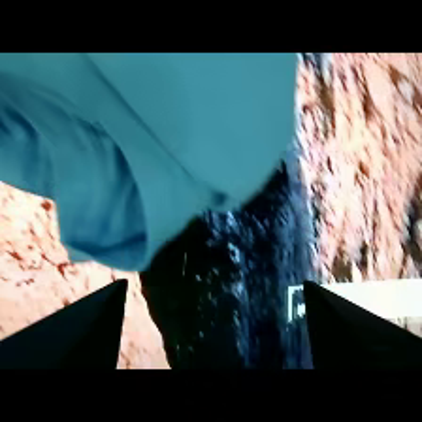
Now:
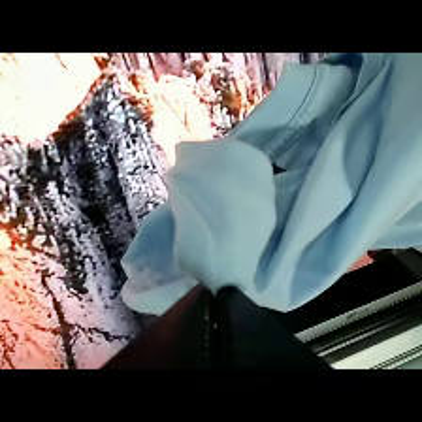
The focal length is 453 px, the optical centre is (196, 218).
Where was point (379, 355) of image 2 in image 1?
out of view
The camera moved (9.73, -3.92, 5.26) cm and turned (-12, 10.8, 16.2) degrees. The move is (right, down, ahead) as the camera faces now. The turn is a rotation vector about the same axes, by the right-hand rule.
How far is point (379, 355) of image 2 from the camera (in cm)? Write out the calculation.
Same point in image 1: out of view, so can't triangulate
Depth by eye ≈ 41.9 cm
